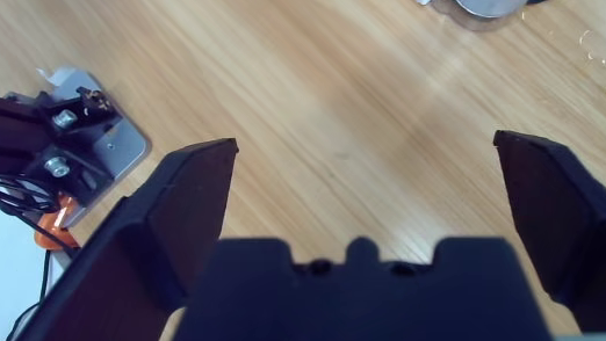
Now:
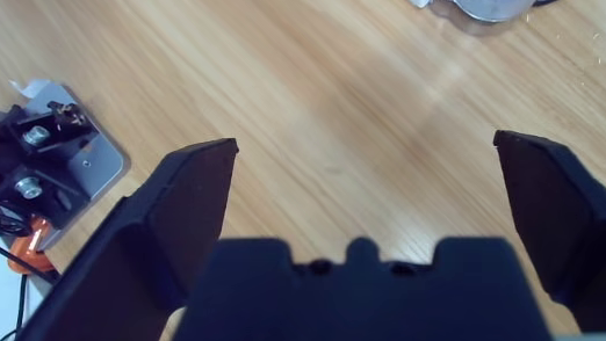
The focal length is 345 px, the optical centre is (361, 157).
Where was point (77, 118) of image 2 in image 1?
[103, 104]
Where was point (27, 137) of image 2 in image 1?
[56, 119]
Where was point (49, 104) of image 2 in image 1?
[78, 90]
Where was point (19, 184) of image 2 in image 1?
[48, 163]
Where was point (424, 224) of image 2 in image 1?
[427, 206]
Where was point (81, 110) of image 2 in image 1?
[106, 97]
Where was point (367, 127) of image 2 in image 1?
[373, 114]
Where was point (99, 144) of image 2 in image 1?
[122, 128]
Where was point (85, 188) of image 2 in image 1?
[109, 169]
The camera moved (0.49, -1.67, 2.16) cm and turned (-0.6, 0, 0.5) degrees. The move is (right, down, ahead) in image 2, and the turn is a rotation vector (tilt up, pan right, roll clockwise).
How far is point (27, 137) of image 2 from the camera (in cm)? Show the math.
Match in image 1: (56, 119)
Lens distortion: too large to triangulate
Depth ≈ 26.2 cm
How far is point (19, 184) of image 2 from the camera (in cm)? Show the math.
Match in image 1: (48, 163)
Lens distortion: too large to triangulate
Depth ≈ 25.6 cm
